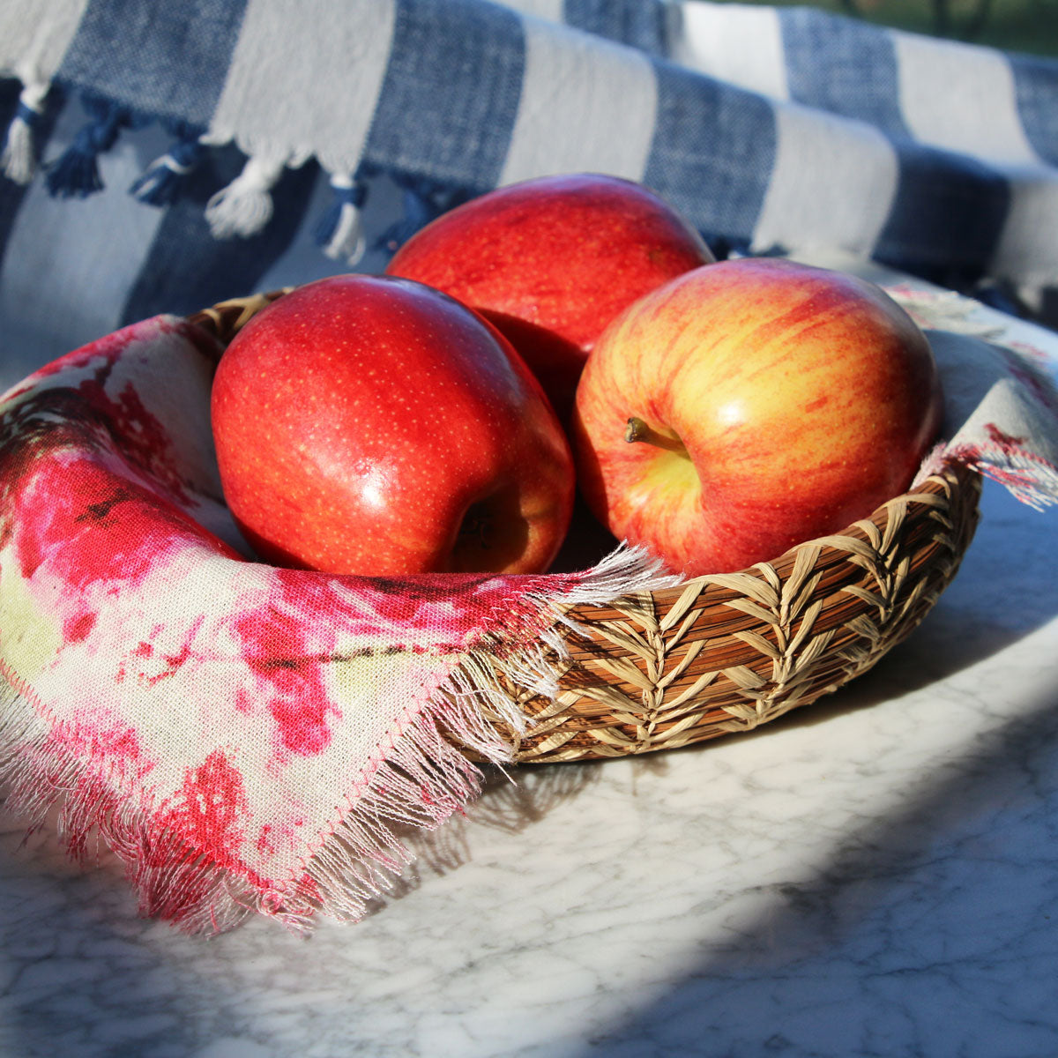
Query: teleop here, will the red apple at (751, 411) fit between the pads at 2 inches open? (Y/N)
Result: N.
Query: At what distance from the camera does the blue tassel at (88, 150) appear? Reply in plain English.
Result: Roughly 19.5 inches from the viewpoint.
